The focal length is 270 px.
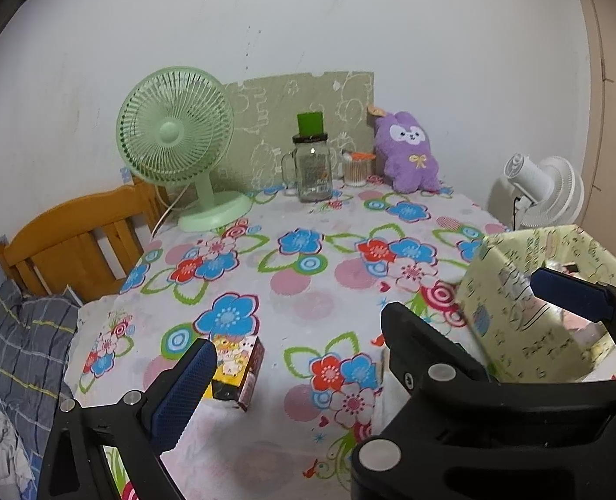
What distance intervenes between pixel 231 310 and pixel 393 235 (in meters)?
0.269

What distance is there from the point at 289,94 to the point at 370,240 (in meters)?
0.405

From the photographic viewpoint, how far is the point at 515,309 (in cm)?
16.2

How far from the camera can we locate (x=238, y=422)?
190 millimetres

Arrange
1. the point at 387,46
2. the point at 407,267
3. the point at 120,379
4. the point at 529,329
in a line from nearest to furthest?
the point at 529,329, the point at 120,379, the point at 407,267, the point at 387,46

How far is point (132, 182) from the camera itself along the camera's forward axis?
56.8 cm

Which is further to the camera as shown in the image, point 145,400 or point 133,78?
point 133,78

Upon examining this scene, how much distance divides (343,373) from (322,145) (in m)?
0.418

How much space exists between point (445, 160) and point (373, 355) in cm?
66.5

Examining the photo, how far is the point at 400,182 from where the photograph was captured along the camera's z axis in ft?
1.794

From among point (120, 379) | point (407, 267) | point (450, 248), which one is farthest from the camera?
point (450, 248)

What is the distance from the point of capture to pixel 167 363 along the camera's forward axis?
24.6 centimetres

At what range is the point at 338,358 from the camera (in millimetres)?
239

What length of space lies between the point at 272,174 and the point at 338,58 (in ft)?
1.105

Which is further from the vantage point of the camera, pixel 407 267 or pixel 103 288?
pixel 103 288

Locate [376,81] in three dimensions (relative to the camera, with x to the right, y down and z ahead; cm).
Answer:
(15.8, -41.9, 55.1)

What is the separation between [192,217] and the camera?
1.714ft

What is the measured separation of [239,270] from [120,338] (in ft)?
0.661

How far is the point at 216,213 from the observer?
0.517m

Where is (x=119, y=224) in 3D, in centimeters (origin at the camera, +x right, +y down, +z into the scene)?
(-52.3, -7.6, 60.9)

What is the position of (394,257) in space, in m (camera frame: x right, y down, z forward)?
(0.121, 0.009, 0.362)

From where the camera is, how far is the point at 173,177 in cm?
41.8

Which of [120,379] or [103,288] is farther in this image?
[103,288]
